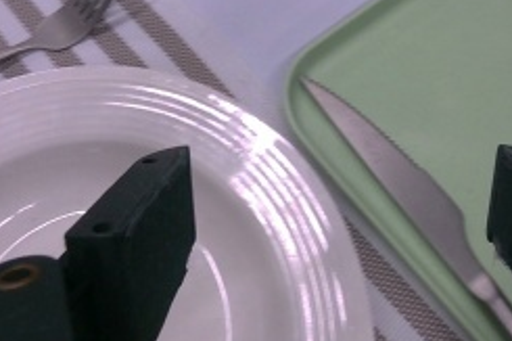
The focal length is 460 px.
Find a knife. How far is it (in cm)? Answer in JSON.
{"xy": [416, 193], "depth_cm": 20.5}
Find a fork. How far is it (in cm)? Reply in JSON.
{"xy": [59, 32], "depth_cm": 24.0}
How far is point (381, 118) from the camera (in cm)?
22.0
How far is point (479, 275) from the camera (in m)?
0.193
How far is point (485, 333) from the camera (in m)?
0.184
